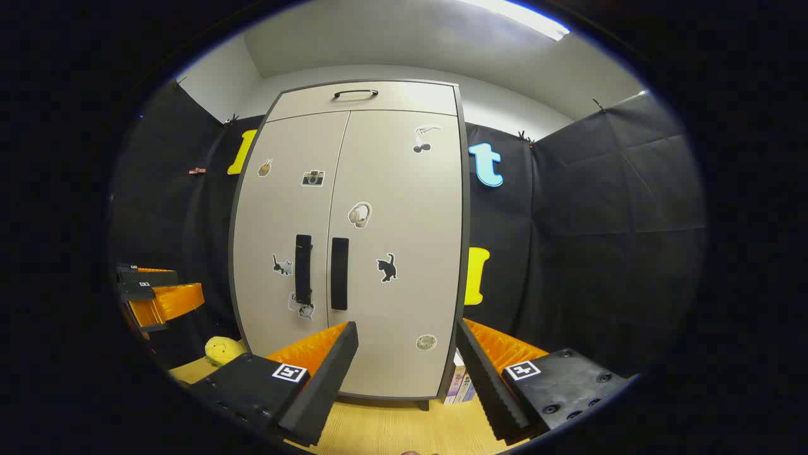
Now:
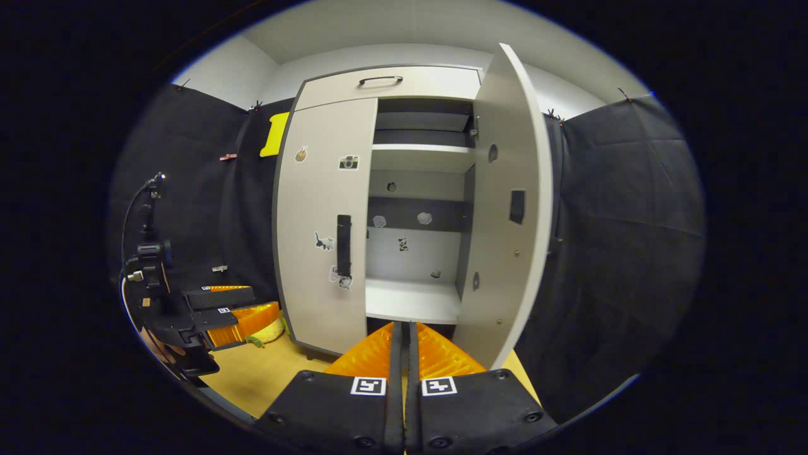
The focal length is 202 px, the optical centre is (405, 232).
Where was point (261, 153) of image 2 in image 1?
[229, 170]
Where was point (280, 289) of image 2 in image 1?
[237, 316]
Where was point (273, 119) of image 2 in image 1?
[245, 134]
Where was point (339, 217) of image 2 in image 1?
[298, 237]
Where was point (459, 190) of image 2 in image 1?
hidden
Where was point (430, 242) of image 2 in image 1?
hidden
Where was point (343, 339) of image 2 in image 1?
hidden
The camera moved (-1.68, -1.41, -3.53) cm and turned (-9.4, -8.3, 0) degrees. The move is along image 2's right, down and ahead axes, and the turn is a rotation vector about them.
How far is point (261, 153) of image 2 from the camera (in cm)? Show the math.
Same point in image 1: (229, 170)
Lens distortion: too large to triangulate
Depth: about 90.2 cm
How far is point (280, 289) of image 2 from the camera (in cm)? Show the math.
Same point in image 1: (237, 316)
Lens distortion: too large to triangulate
Depth: about 46.9 cm
